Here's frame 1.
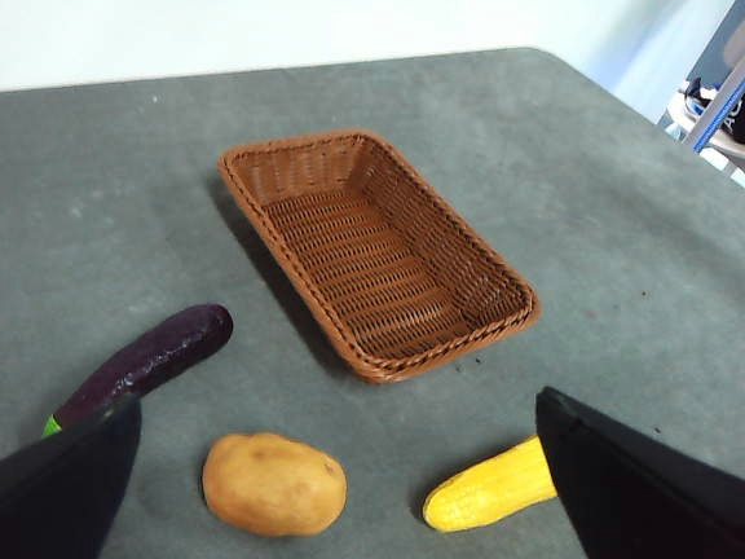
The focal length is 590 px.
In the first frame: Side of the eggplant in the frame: left.
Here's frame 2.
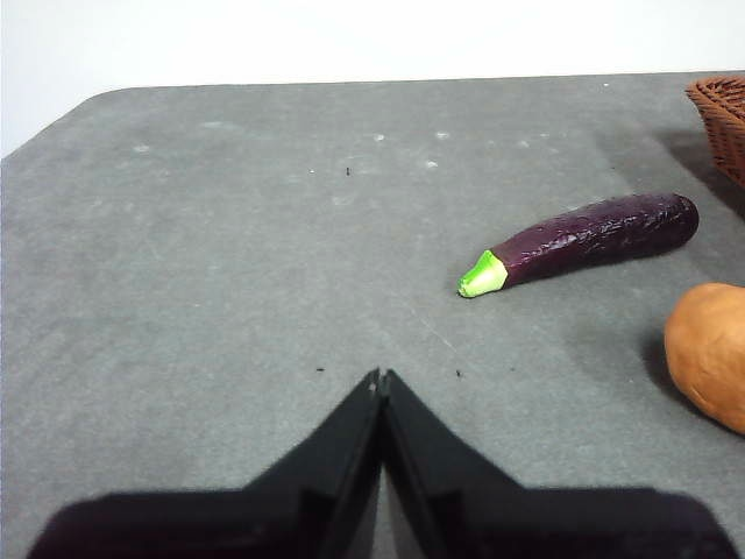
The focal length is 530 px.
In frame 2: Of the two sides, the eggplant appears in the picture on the right.
